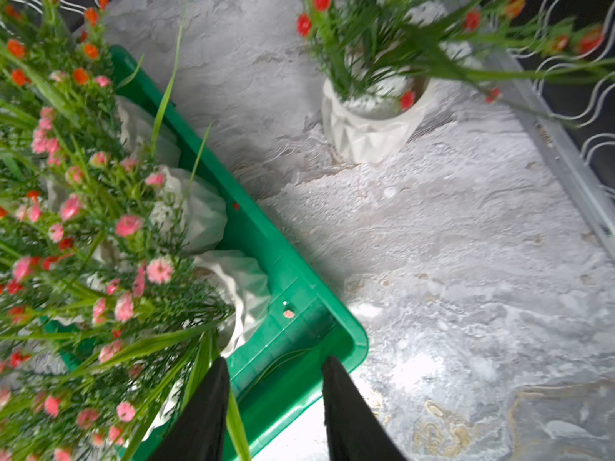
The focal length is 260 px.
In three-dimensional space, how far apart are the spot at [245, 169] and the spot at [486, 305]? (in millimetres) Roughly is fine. From the spot at [245, 169] to the spot at [486, 305] it is 268 millimeters.
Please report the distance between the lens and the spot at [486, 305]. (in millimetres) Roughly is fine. The photo places the spot at [486, 305] at a depth of 259 millimeters.
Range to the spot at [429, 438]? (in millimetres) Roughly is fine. In this image, the depth of the spot at [429, 438] is roughly 258 millimeters.
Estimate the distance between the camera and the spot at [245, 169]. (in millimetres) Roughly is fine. The spot at [245, 169] appears at a camera distance of 283 millimeters.
